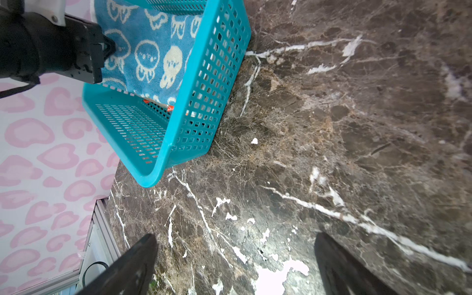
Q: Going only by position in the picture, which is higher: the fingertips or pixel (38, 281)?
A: the fingertips
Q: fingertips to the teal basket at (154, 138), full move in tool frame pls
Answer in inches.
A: left 5.3; down 1.0; forward 7.8
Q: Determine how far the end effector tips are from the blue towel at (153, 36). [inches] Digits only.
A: 12.9
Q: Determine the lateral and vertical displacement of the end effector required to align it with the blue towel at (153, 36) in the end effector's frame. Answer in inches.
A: left 5.4; up 4.7
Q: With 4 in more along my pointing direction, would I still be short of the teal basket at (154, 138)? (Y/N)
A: Y
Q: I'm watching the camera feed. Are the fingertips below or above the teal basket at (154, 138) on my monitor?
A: below
